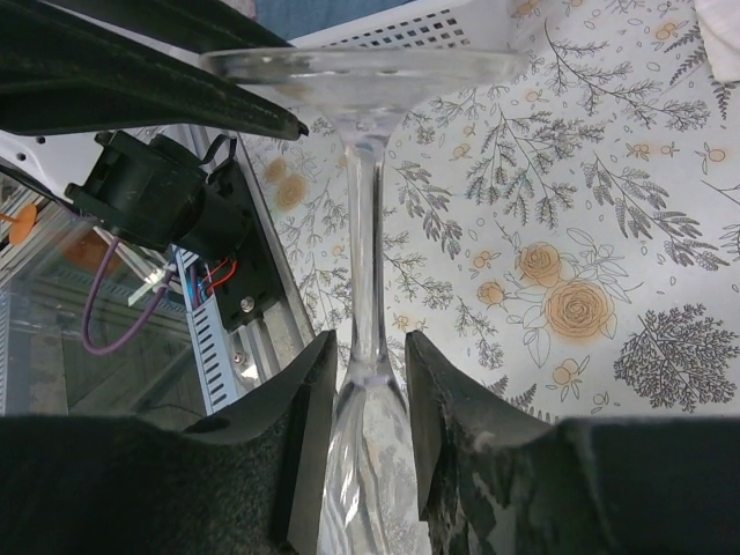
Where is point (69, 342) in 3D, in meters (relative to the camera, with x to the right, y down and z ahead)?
(-0.483, 0.096, 0.712)

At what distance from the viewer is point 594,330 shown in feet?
0.92

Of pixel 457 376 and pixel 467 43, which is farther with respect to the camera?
pixel 467 43

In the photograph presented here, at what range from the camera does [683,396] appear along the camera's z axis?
0.25m

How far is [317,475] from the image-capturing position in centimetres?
10.8

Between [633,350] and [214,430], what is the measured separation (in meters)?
0.27

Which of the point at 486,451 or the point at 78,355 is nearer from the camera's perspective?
the point at 486,451

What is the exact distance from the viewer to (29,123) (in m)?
0.11

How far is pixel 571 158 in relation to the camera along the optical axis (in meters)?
0.32

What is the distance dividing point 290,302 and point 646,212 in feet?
0.93

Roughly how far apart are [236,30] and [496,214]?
27.8cm

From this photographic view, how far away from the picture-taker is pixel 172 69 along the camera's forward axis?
0.08 m

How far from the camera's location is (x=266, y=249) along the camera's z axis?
43.4cm

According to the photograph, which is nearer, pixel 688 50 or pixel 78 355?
pixel 688 50

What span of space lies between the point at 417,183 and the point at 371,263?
0.921 feet

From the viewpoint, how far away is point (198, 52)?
0.09m

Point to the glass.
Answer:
(368,232)

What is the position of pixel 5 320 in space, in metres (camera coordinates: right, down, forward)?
(-0.551, 0.057, 0.668)
